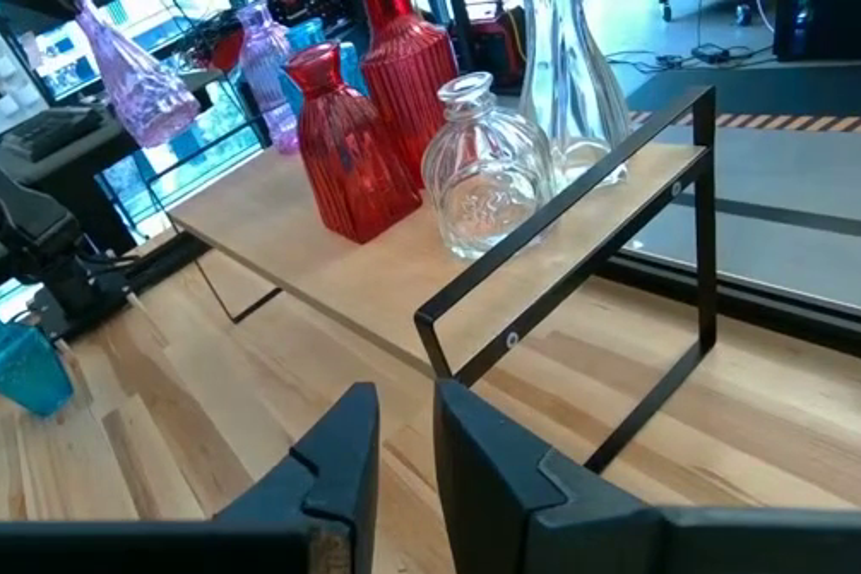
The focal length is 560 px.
Looking at the teal vase located at 11,360 and the red vase located at 365,187, what sits nearer the lens is the red vase.
From the teal vase located at 11,360 to the red vase located at 365,187 it is 448 millimetres.
Physically, the red vase located at 365,187 is about 114 millimetres in length.
The red vase located at 365,187 is approximately 53 millimetres in width.
